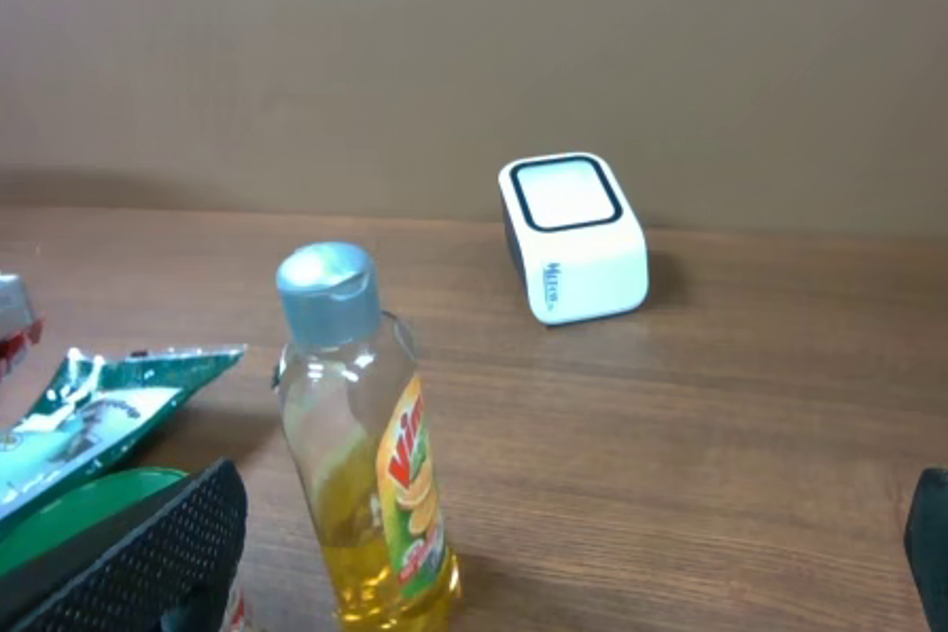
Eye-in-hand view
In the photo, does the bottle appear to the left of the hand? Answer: yes
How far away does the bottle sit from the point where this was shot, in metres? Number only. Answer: 0.226
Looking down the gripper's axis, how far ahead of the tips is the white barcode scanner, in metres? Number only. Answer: 0.371
